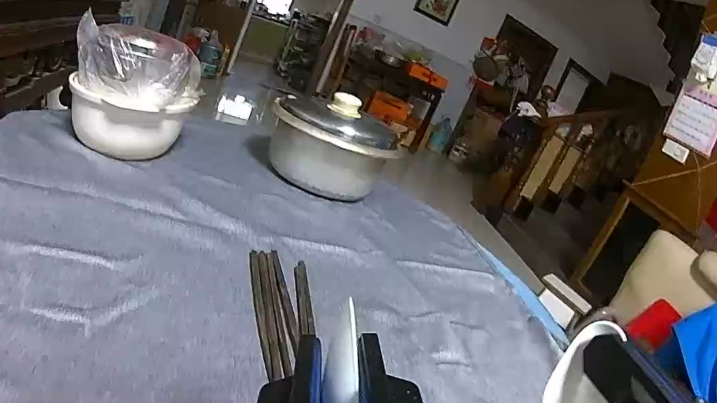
1. After a horizontal flip of this frame, like a selfie preview, where would the plastic bag at (x=130, y=71) appear: left or right?
a: left b: right
b
2. Pulling the plastic bag at (x=130, y=71) toward the side edge of the photo it's farthest from: right or left?
a: right b: left
a
